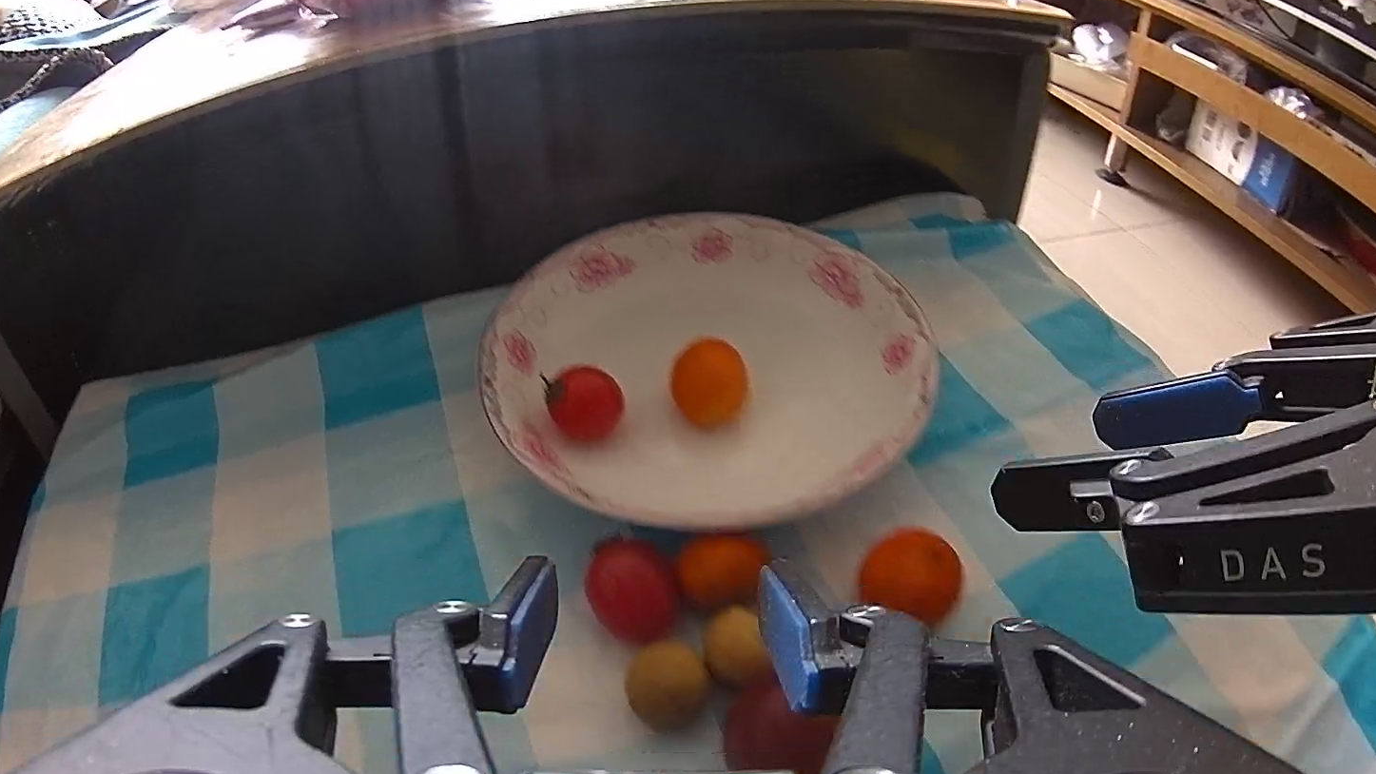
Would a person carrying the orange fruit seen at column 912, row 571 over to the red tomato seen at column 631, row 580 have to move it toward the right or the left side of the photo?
left
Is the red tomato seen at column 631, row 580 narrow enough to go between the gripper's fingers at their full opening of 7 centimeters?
yes
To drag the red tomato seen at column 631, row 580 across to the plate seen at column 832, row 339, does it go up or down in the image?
up
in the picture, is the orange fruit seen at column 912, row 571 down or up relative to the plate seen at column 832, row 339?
down
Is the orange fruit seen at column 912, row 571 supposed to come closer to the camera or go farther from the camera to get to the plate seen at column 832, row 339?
farther
